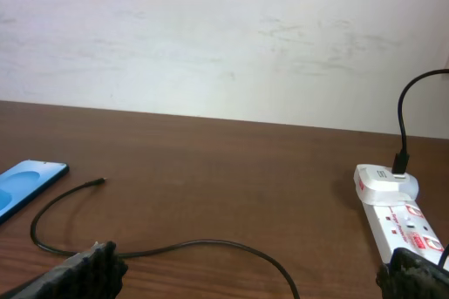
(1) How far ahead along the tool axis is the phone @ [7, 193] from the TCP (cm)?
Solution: 23.2 centimeters
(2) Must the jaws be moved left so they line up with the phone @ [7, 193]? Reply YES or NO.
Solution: YES
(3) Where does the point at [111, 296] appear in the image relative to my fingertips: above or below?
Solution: below
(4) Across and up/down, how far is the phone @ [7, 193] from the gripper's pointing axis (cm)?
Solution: 31.9 centimeters left, 12.1 centimeters down
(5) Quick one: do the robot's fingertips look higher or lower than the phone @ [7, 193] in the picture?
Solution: lower
